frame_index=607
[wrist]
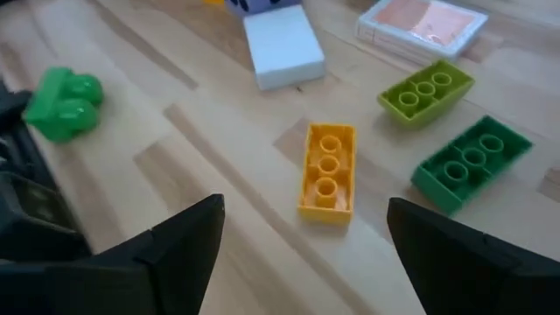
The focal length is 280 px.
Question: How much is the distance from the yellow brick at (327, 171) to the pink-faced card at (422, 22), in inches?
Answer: 6.8 in

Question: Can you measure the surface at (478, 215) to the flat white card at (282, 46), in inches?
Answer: 7.7 in

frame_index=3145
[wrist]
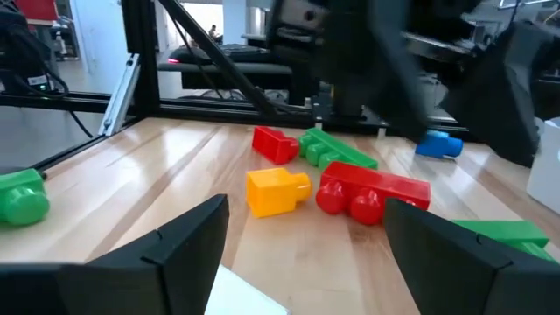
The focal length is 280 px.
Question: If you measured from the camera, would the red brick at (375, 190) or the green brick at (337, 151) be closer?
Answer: The red brick

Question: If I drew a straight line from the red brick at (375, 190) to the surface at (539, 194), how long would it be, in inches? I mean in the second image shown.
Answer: 8.3 in

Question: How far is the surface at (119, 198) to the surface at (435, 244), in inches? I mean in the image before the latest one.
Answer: 8.1 in

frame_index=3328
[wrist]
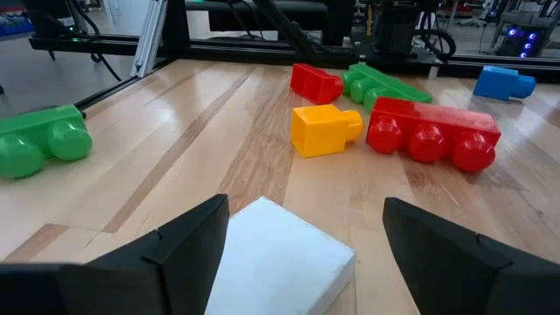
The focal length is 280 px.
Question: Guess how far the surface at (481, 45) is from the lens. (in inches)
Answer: 151.5 in

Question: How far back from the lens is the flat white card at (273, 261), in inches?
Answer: 4.9 in

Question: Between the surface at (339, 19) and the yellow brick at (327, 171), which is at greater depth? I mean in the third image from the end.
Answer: The surface at (339, 19)

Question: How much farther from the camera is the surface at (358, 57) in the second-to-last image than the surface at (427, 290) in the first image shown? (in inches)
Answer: 2.5 in

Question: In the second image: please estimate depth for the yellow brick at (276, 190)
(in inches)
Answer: 9.7 in

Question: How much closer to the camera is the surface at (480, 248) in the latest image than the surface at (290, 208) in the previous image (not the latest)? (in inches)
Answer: 7.6 in

